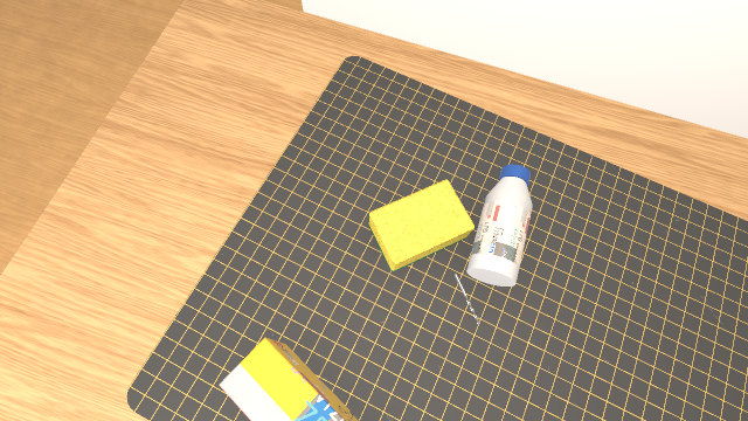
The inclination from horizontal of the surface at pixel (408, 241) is 0 deg.
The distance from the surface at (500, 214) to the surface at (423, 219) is 2.9 inches.
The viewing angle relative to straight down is 21 deg.
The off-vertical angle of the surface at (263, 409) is 90 deg.
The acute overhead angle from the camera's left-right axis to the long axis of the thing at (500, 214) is 71 deg.
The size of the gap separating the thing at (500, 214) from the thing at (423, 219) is 0.2 inches.
